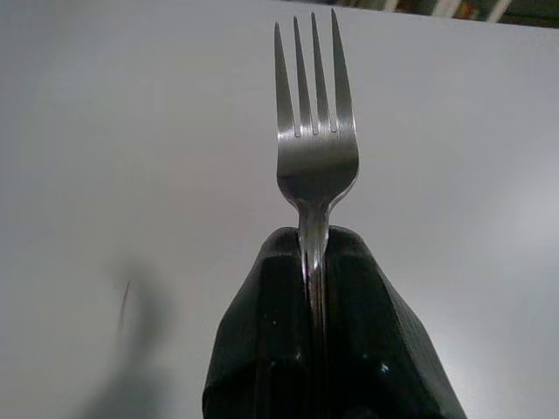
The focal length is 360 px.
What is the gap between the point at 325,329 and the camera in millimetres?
70

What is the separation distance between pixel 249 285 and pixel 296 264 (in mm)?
11

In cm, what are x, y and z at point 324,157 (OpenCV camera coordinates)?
(1.3, -1.7, 11.2)

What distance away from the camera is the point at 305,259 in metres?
0.082

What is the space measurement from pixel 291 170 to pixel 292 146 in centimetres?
1.1

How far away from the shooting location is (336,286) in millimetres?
68

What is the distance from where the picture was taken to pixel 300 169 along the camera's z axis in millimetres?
110

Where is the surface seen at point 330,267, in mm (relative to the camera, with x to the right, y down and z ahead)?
(10, 12, 74)

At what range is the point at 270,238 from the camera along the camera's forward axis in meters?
0.092

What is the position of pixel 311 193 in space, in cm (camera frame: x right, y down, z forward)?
(0.8, -0.5, 10.2)

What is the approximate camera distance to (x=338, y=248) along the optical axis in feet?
0.257

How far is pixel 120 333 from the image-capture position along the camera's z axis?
0.200m

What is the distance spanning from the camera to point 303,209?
0.099m

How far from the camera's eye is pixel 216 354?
6.5cm
